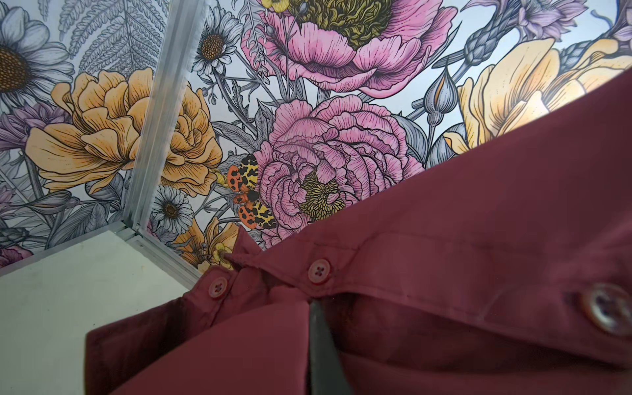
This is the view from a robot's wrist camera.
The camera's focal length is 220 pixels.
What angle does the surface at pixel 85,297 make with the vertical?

Approx. 90°

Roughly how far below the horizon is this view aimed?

Approx. 22°

